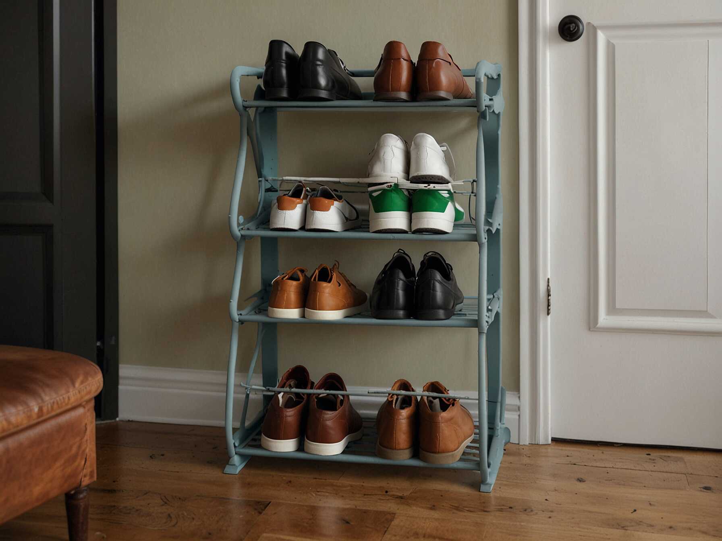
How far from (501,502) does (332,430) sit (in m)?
0.45

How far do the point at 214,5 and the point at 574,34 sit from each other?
1085mm

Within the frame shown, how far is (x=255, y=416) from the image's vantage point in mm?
2170

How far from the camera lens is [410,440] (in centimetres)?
178

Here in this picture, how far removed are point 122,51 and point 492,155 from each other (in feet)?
4.01

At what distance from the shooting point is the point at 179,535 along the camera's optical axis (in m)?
1.52

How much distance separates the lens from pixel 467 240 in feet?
5.73

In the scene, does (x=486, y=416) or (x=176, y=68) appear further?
(x=176, y=68)

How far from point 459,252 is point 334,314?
0.50 metres

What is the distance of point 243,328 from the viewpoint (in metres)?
2.24

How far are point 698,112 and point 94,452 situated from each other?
5.81 ft

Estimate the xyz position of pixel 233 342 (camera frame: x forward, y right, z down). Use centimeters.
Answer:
(186, -34, 19)

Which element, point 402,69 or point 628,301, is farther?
point 628,301

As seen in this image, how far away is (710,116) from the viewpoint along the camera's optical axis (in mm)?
1946

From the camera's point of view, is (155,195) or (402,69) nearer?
(402,69)

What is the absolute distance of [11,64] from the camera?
6.95 ft

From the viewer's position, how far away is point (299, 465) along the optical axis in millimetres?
1921

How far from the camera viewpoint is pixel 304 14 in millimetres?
2131

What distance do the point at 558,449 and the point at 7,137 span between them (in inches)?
74.5

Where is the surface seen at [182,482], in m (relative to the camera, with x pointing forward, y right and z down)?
(1.82, -0.46, 0.55)

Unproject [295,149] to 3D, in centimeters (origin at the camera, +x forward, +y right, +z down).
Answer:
(216, -20, -37)
